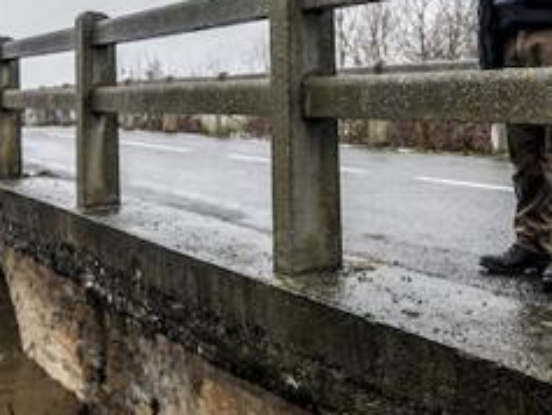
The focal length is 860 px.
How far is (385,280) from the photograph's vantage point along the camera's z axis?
2844 mm

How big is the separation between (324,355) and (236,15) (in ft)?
4.69

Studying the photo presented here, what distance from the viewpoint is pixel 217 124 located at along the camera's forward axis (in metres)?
20.1

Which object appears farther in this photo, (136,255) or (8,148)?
(8,148)

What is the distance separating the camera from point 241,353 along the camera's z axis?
3100 millimetres

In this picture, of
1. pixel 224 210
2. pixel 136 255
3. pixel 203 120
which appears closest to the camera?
pixel 136 255

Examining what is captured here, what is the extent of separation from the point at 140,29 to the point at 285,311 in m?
1.93

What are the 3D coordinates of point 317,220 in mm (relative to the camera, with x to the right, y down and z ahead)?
(144, 42, 2990)

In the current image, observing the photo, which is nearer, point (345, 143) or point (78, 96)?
point (78, 96)

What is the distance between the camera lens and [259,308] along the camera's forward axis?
2952 millimetres

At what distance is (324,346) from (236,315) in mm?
546

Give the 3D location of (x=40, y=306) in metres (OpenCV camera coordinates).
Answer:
(-1.52, 0.64, 5.58)

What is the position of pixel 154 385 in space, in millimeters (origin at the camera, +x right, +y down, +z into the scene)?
(-566, 825, 4047)

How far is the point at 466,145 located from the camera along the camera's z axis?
13.0 m

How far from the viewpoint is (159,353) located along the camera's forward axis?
395 centimetres

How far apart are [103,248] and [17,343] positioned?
316 centimetres

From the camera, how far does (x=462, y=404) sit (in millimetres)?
2163

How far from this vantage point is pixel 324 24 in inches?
116

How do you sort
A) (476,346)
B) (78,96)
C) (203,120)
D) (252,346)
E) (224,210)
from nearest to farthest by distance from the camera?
1. (476,346)
2. (252,346)
3. (78,96)
4. (224,210)
5. (203,120)

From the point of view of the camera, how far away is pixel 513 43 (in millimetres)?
3068

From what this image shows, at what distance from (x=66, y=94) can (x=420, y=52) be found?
46.3 ft

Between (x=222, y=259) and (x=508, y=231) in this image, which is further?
(x=508, y=231)

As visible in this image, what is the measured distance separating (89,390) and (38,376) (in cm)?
114
